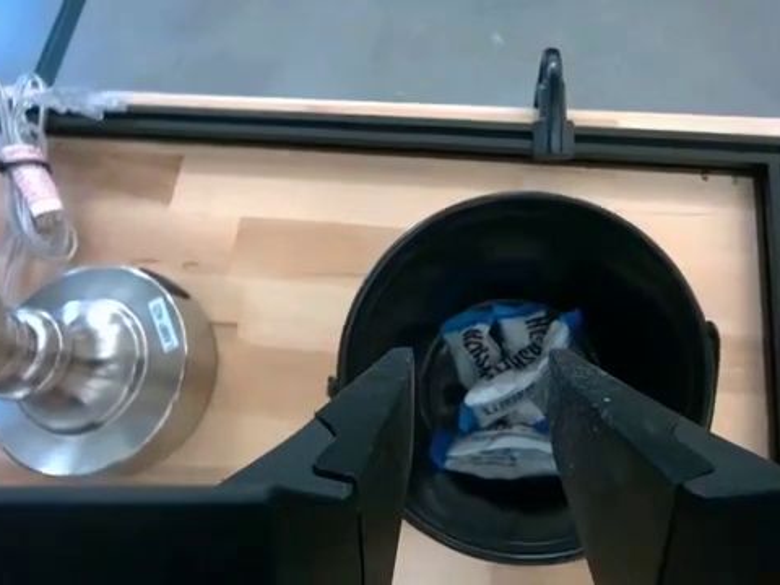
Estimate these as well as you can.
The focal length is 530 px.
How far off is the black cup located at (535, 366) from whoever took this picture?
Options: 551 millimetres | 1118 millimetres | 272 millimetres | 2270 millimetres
272 millimetres
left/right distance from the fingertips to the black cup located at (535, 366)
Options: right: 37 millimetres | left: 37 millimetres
right: 37 millimetres
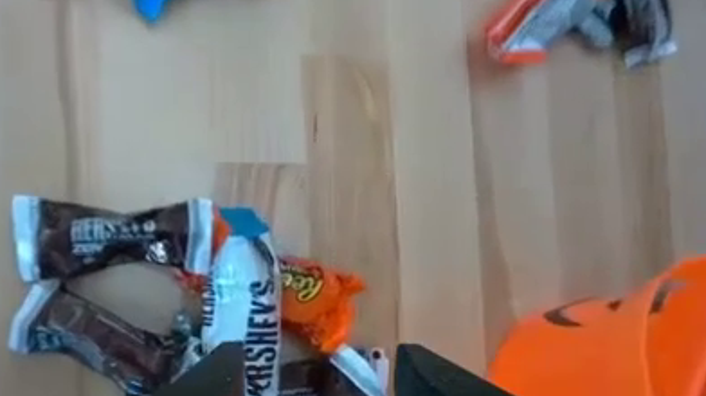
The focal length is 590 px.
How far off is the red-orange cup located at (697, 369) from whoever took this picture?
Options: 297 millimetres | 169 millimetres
169 millimetres
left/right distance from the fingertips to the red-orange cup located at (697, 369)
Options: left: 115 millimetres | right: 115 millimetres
right: 115 millimetres
